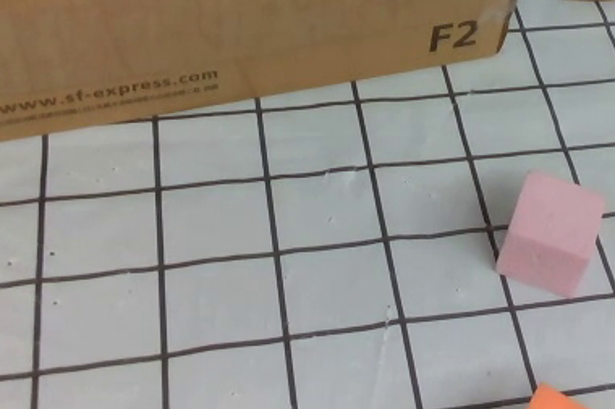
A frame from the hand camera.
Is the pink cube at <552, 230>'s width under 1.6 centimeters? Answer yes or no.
no

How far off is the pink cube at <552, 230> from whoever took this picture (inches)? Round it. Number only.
16

